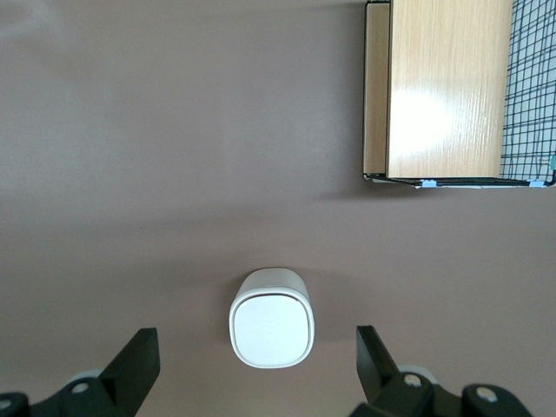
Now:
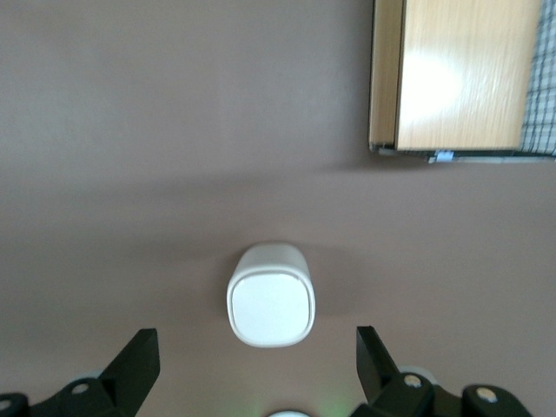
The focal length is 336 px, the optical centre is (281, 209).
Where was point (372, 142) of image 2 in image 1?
[366, 172]
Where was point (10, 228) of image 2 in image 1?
[23, 253]
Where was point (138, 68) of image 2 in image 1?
[151, 105]
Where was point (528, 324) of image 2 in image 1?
[524, 348]
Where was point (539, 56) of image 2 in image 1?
[510, 96]
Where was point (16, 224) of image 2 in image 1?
[28, 249]
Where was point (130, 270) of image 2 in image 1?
[136, 294]
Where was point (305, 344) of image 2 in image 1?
[305, 365]
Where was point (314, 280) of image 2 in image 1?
[314, 303]
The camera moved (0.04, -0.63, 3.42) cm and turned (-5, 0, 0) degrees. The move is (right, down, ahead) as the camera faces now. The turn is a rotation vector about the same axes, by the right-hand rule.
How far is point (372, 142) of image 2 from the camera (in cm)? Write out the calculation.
Match in image 1: (366, 172)
Lens distortion: small
With the camera's turn undone = (366, 172) rotated by (5, 0, 0) degrees = (367, 142)
Disparity in x = 367 - 372 = -5 px, too small to triangulate
Depth by eye ~ 55.8 cm
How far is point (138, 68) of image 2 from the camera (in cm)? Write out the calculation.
Match in image 1: (151, 105)
Lens distortion: small
With the camera's turn undone = (151, 105) rotated by (5, 0, 0) degrees = (147, 72)
Disparity in x = 147 - 138 = 9 px, too small to triangulate
Depth by eye ~ 54.5 cm
